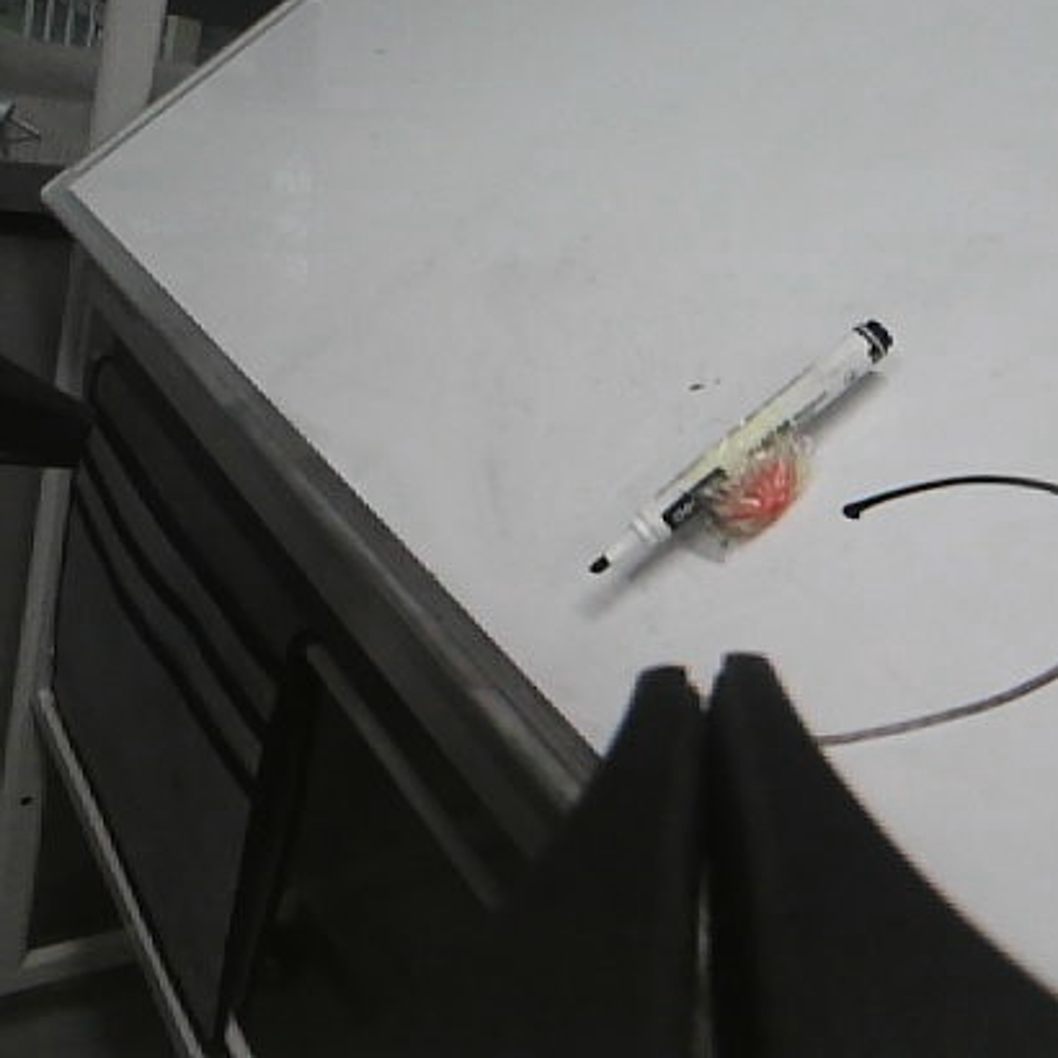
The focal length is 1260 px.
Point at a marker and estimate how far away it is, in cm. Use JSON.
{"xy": [816, 388], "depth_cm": 45.8}
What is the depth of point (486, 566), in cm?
49.1
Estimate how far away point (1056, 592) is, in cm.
38.5
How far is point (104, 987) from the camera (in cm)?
123.1
